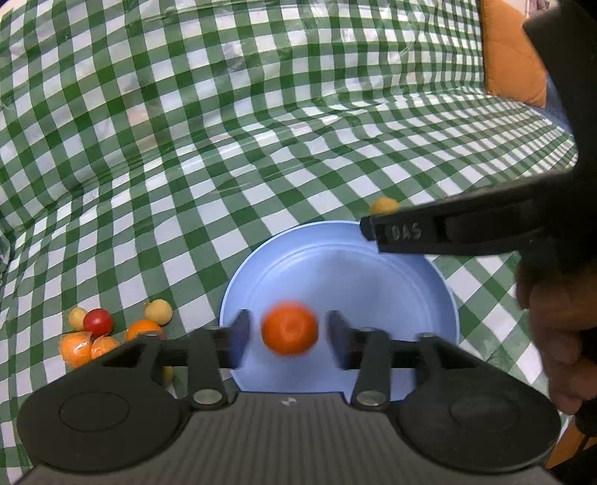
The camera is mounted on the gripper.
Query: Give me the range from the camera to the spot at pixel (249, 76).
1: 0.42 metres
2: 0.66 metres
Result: 1
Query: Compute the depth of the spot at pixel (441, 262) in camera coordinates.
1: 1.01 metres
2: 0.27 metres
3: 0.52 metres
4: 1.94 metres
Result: 2
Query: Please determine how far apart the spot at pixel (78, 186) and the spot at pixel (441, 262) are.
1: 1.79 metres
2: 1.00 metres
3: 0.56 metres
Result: 3
